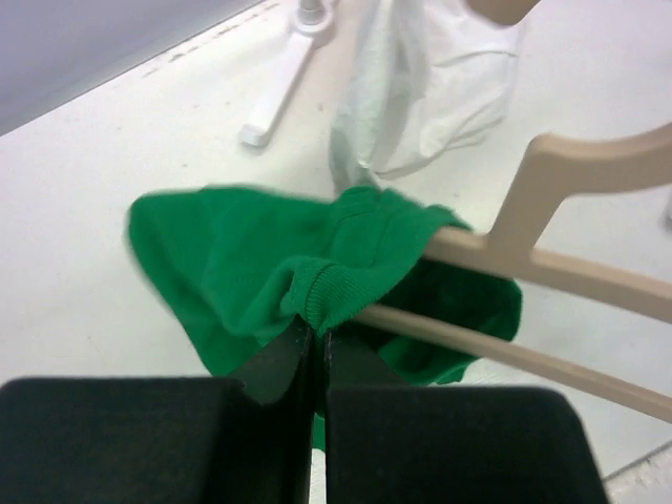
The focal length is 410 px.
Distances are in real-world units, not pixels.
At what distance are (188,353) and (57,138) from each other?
1.126 feet

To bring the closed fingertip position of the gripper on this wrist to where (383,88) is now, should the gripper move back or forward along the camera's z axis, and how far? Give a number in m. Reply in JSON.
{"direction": "forward", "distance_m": 0.108}

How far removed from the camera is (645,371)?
1.413 feet

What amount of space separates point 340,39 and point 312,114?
0.372 ft

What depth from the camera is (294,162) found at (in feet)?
1.66

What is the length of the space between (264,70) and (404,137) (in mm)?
218

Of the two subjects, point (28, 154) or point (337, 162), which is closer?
point (337, 162)

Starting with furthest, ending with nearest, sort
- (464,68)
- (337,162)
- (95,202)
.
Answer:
(95,202), (464,68), (337,162)

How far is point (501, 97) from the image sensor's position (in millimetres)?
472

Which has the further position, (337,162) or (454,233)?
(337,162)

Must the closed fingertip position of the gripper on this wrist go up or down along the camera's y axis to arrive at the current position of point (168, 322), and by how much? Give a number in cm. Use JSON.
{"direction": "down", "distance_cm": 5.5}

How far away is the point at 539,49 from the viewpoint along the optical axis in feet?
1.67

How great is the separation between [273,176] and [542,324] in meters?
0.35

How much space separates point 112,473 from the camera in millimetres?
29

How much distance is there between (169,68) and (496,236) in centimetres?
55.1

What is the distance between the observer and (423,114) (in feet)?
1.54

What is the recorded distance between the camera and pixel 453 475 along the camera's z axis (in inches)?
1.13

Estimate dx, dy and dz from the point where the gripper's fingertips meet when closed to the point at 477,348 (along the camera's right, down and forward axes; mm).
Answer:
(74, 21, 52)

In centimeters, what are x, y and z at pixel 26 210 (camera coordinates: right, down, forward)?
(-40.7, -5.8, 52.2)

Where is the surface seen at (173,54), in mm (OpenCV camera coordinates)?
(-229, -273, 550)

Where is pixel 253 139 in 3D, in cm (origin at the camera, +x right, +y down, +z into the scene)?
(-10.7, -14.0, 49.3)

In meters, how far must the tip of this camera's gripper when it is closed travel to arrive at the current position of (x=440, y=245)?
0.05

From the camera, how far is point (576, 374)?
20.3cm

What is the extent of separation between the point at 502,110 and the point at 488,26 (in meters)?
0.10

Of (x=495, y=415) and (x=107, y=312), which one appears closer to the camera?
(x=495, y=415)

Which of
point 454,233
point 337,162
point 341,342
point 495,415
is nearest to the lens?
point 495,415

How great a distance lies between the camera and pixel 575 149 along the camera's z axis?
0.11 meters
